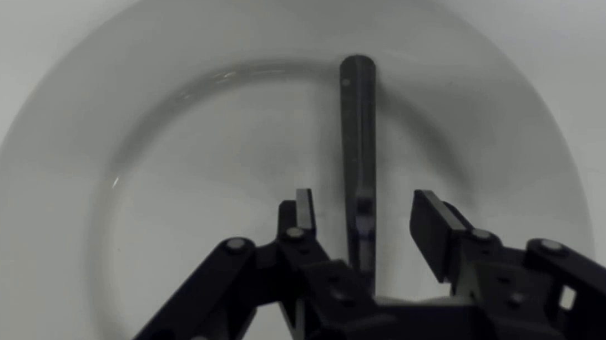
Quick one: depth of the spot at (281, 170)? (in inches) Roughly 7.0 in.
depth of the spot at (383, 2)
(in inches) That's 6.6 in.
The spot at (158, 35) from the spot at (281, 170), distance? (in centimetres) 8.2 cm or so.
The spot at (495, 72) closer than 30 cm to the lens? Yes.
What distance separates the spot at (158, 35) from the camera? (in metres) The depth is 0.167 m.
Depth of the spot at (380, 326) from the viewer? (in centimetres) Its depth is about 7.8 cm.
